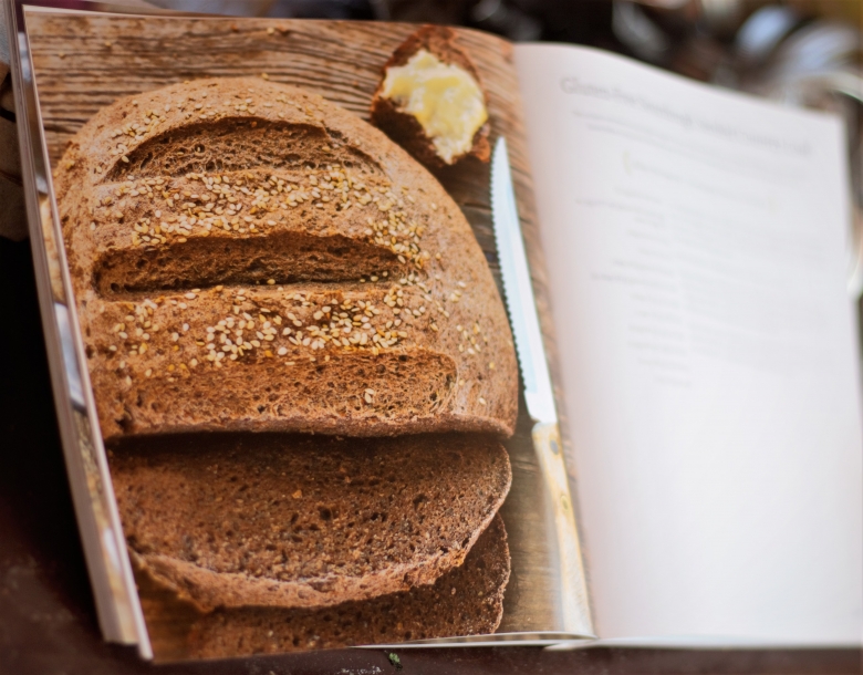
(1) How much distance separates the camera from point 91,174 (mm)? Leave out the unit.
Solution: 323
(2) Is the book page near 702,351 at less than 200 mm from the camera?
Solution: No.
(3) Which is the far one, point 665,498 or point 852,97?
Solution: point 852,97
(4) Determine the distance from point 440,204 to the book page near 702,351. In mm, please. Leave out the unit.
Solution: 134
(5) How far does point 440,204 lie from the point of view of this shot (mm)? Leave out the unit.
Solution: 362
